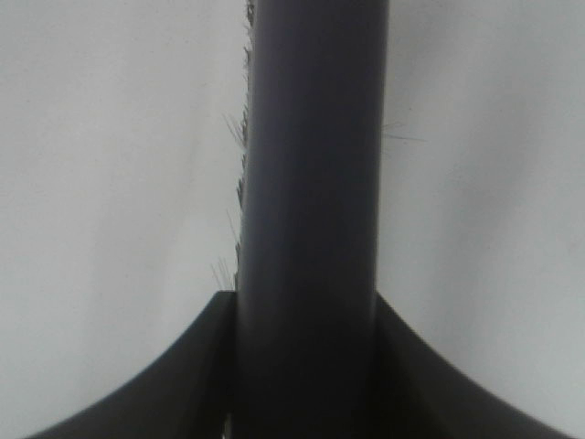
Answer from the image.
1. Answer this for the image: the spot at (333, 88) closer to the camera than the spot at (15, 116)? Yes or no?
Yes.
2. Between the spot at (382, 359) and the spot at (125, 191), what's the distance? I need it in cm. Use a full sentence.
The direct distance between the spot at (382, 359) and the spot at (125, 191) works out to 16.9 centimetres.
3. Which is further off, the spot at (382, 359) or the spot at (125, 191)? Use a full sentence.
In this photo, of the spot at (382, 359) and the spot at (125, 191), the more distant one is the spot at (125, 191).
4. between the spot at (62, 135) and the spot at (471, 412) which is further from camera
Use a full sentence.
Between the spot at (62, 135) and the spot at (471, 412), the one lying at greater depth is the spot at (62, 135).
